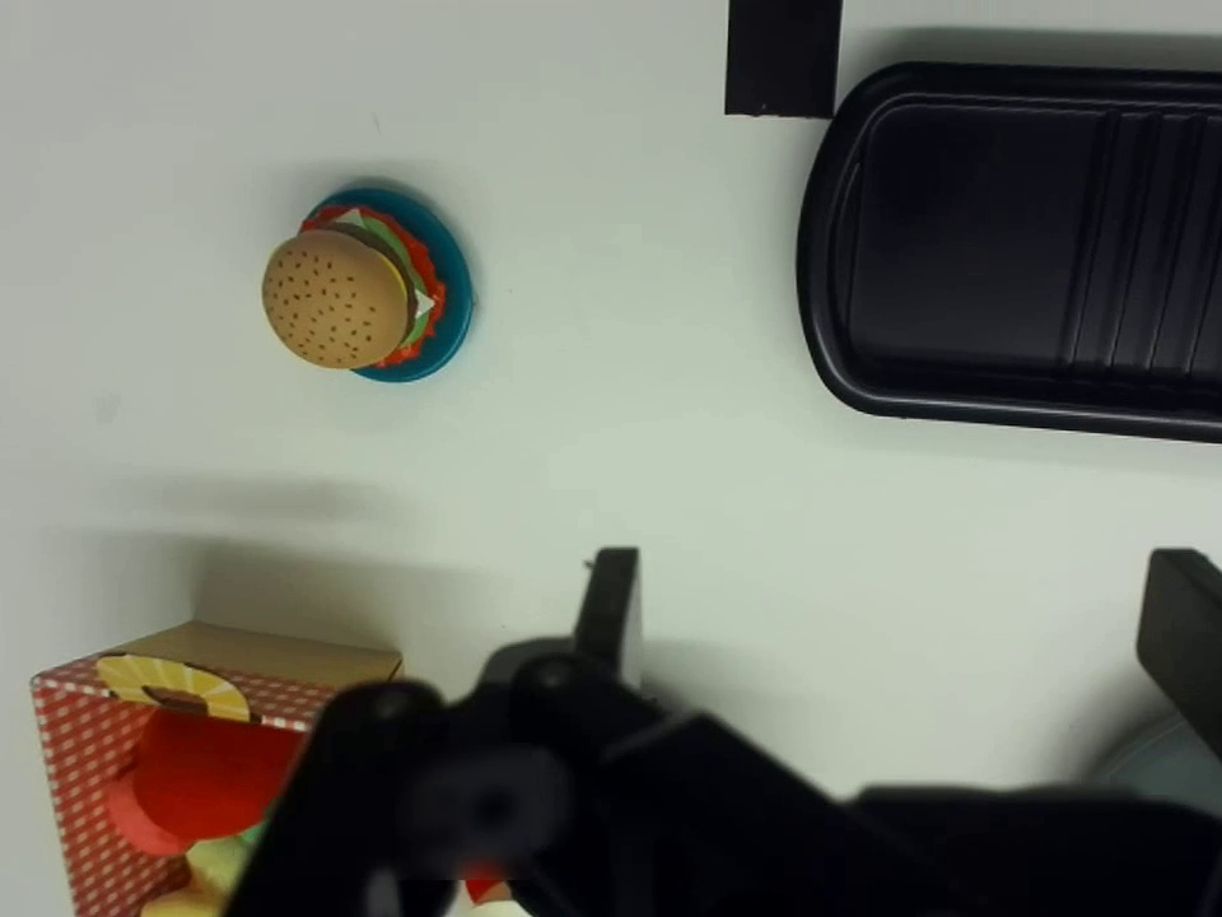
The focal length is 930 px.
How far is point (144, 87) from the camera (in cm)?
47.5
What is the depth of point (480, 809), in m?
0.114
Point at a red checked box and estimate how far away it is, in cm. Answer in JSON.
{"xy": [91, 777], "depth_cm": 52.8}
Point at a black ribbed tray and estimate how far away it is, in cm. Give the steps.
Position in the image: (970, 242)
Opposite edges: (1110, 433), (1124, 70)
Size in the image = sqrt((1124 - 1110)^2 + (433 - 70)^2) = 363 px
Real size ≈ 15.6 cm
Depth = focal length * real size / size in the image = 930 * 15.6 / 363 = 40.0 cm
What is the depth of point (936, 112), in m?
0.414
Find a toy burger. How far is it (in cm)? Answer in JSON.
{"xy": [335, 298], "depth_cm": 43.0}
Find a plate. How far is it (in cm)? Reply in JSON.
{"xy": [1167, 780], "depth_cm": 51.0}
